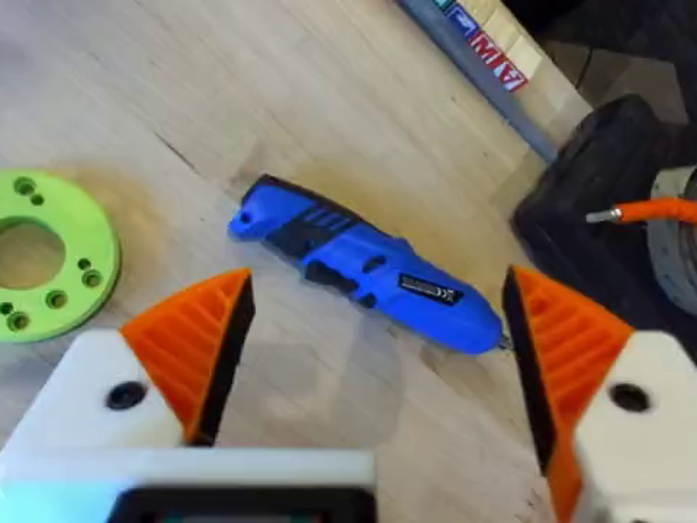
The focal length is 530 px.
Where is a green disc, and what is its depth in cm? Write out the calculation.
Pixel: (3, 198)
Opposite edges: (15, 170), (15, 340)
Size in pixels = 340 - 170 = 170 px
Real size ≈ 8.6 cm
Distance = focal length · real size / size in pixels = 530 · 8.6 / 170 = 26.8 cm
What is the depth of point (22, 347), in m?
0.28
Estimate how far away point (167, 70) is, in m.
0.34
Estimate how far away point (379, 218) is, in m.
0.39
